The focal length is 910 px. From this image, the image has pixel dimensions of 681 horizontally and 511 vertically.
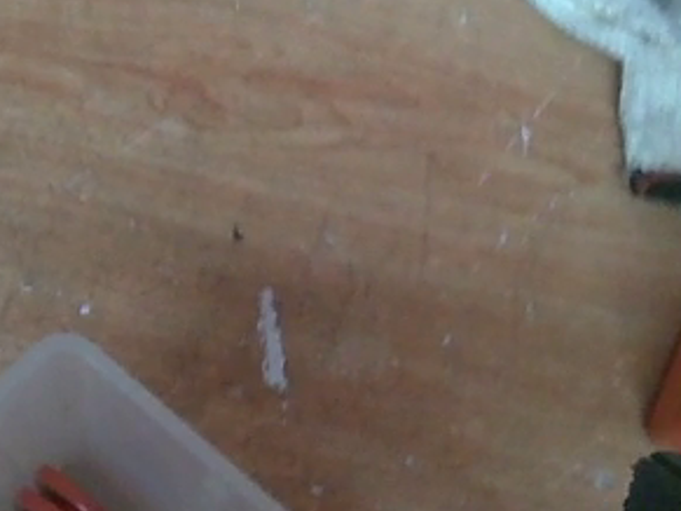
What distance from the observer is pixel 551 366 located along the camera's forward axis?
26.1 cm

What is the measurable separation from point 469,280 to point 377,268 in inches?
1.02

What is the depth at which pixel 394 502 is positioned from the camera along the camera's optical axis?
23.6cm

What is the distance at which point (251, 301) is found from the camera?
246 millimetres

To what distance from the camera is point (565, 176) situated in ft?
0.94

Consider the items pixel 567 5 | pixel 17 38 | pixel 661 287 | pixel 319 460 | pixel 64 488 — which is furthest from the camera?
pixel 567 5

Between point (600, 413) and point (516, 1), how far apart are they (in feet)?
0.44

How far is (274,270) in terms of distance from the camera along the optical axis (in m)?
0.25

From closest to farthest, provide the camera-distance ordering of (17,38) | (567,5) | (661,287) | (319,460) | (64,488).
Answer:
(64,488), (319,460), (17,38), (661,287), (567,5)

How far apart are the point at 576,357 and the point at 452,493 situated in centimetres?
5.3

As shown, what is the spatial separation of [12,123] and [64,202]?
29 millimetres

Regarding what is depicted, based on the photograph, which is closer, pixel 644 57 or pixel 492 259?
pixel 492 259

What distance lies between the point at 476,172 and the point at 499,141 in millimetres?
14

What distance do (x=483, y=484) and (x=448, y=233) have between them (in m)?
0.07

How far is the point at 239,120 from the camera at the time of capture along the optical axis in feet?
0.87

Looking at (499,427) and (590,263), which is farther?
(590,263)

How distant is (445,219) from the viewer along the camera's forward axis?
0.27 meters

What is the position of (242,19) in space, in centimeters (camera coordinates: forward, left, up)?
(28.0, 3.0, 7.3)

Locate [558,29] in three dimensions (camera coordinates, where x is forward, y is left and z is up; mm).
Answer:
(306, -70, 74)

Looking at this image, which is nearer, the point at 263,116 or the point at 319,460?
the point at 319,460

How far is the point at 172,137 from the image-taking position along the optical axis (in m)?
0.26

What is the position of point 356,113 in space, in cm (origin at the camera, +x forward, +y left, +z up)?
(27.6, -0.5, 4.3)

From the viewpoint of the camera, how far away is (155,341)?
236mm
